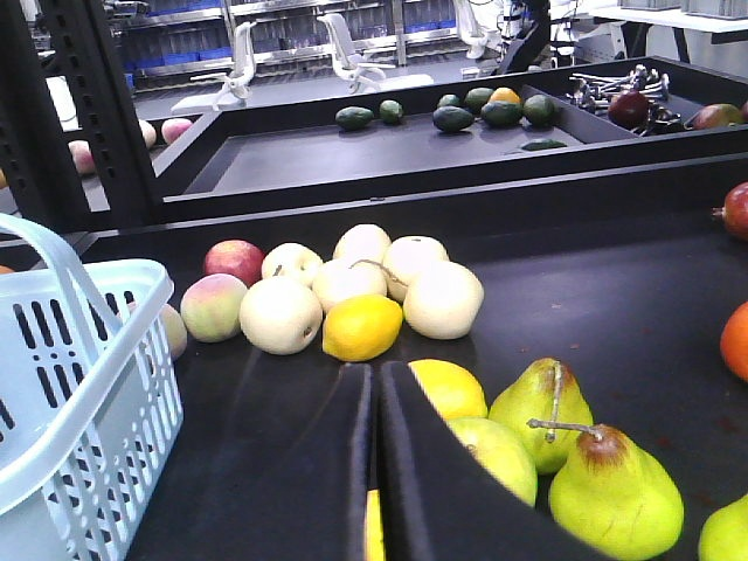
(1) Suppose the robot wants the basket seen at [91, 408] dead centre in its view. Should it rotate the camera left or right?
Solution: left
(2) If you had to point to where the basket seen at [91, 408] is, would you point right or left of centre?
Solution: left
